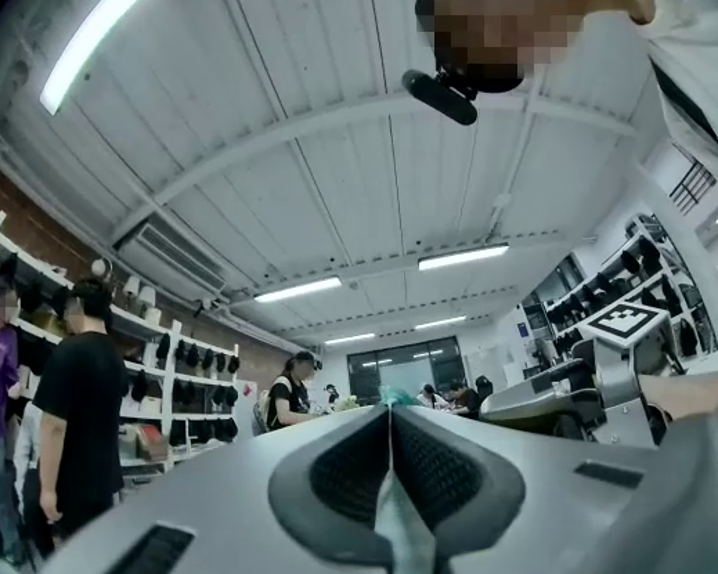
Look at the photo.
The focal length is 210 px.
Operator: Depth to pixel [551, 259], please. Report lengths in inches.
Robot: 123.2 inches
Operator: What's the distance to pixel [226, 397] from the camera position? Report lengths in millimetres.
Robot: 2289 millimetres
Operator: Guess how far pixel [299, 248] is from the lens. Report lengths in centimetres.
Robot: 262.8 centimetres
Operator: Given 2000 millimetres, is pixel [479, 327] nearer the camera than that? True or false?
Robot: False
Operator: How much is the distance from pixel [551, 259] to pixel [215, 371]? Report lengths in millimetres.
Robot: 5895 millimetres
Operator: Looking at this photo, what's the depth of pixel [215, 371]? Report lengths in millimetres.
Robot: 2307 millimetres
